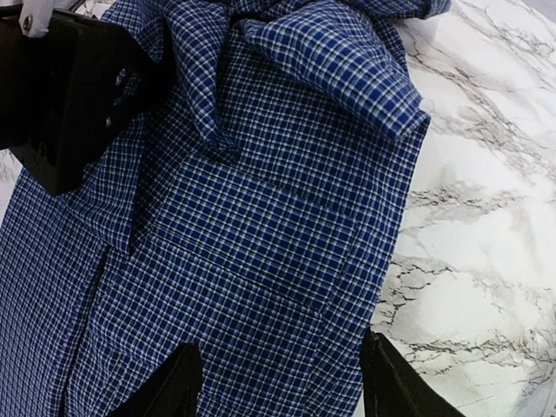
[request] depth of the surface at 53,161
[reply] 3.6 inches
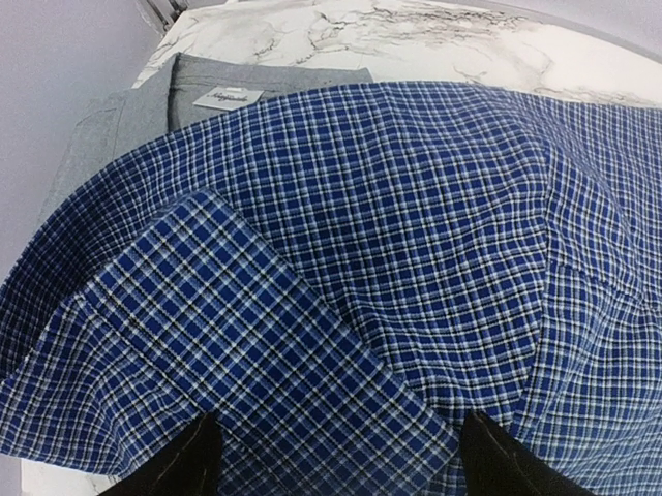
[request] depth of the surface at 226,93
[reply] 6.6 inches
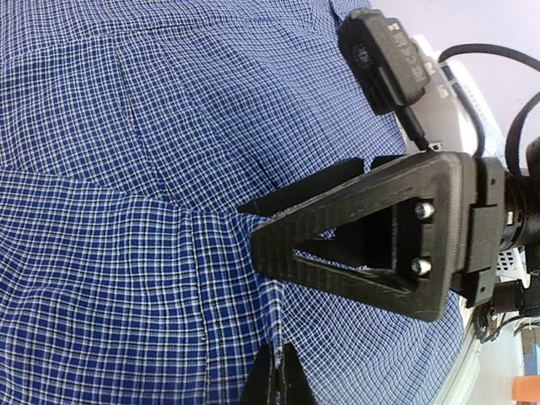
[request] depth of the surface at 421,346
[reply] 11.3 inches
